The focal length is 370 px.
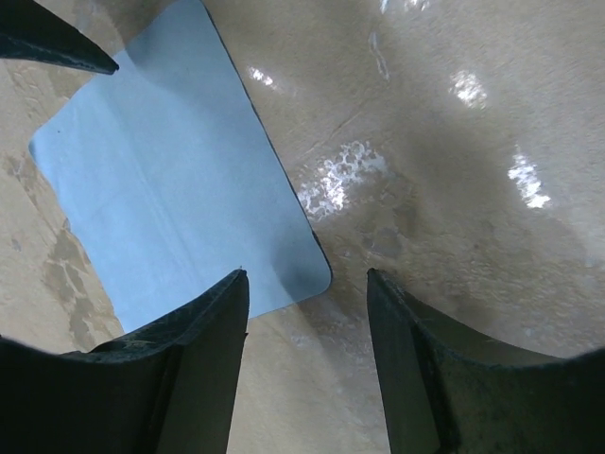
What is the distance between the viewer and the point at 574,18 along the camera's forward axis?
0.11 m

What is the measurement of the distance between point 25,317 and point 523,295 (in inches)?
11.59

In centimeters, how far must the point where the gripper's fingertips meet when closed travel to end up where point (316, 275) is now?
1.4

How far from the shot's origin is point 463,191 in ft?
0.44

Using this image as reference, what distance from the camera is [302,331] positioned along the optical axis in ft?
0.56

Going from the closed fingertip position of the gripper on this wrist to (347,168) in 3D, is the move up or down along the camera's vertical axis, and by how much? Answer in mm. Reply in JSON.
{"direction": "up", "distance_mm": 43}

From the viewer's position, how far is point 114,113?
18.3 cm

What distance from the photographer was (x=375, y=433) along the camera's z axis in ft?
0.56

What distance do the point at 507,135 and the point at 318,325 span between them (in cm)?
10.7

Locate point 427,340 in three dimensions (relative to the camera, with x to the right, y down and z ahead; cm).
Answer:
(2.5, 2.3, 7.8)

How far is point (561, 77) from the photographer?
0.383 feet

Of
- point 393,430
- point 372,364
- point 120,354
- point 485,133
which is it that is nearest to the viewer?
point 120,354

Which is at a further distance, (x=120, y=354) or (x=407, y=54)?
(x=407, y=54)

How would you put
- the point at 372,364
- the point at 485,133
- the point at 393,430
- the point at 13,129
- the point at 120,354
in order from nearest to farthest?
1. the point at 120,354
2. the point at 393,430
3. the point at 485,133
4. the point at 372,364
5. the point at 13,129

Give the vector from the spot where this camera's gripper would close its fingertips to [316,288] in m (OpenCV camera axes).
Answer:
(0.004, 0.007, 0.015)

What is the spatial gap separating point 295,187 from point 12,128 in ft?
0.59

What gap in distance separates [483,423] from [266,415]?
0.520 feet

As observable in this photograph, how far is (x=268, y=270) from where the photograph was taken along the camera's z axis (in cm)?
17.1

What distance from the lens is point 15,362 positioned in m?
0.04

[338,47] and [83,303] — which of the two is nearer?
[338,47]

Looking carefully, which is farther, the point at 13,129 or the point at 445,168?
the point at 13,129

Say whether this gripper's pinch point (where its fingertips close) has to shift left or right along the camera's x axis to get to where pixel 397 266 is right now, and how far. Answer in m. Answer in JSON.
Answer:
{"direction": "right", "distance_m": 0.036}

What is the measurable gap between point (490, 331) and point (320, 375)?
7.7 centimetres

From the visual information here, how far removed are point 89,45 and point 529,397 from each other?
7.15 inches

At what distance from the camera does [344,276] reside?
0.521ft

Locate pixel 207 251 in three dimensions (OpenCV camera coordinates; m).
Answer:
(-0.050, 0.009, 0.181)

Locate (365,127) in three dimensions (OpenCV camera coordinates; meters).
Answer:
(0.021, -0.040, 0.142)
